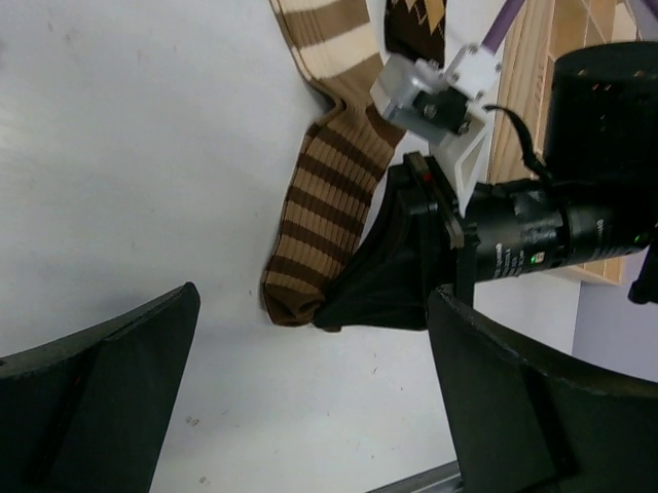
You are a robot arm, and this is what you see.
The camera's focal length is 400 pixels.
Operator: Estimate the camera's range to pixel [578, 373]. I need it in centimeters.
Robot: 7.4 centimeters
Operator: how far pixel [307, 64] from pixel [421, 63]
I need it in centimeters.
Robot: 11.6 centimeters
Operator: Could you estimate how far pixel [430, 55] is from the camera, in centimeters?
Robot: 35.2 centimeters
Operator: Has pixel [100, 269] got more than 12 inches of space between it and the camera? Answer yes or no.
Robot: no
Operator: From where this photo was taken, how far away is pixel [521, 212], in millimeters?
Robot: 222 millimeters
